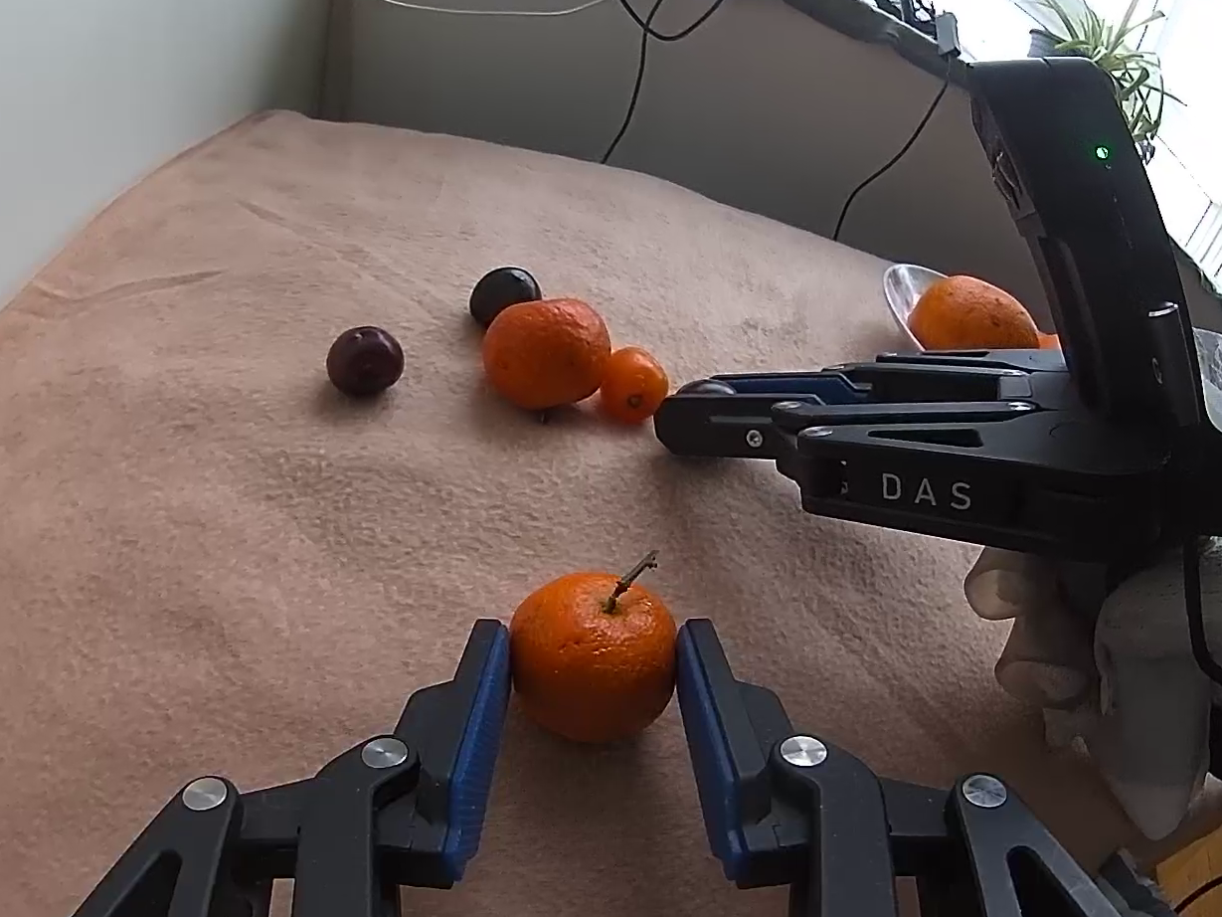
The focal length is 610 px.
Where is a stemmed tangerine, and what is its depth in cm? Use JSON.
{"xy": [594, 669], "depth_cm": 11.0}
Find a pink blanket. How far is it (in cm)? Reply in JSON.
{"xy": [109, 535], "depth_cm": 12.2}
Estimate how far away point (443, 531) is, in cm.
15.6
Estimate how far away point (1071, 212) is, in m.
0.082
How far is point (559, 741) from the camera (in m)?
0.126
